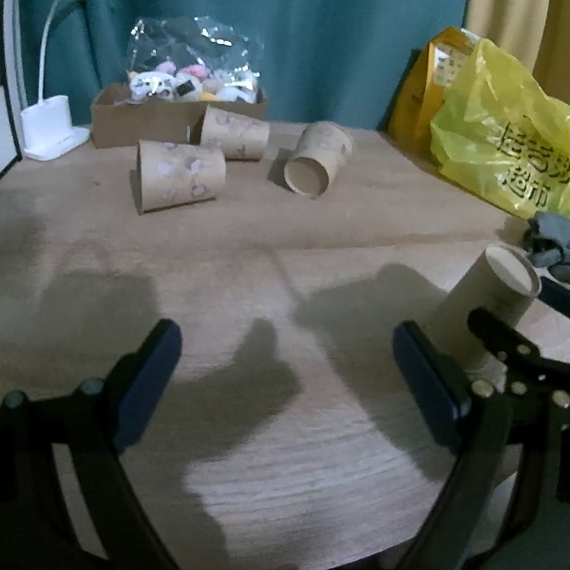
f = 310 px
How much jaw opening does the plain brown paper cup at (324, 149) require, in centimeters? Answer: Approximately 5.3 cm.
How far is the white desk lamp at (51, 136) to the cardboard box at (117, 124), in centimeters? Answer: It comes to 12.9 cm.
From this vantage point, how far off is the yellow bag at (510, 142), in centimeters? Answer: I'd estimate 38.3 cm.
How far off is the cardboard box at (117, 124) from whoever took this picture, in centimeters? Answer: It's about 35.9 cm away.
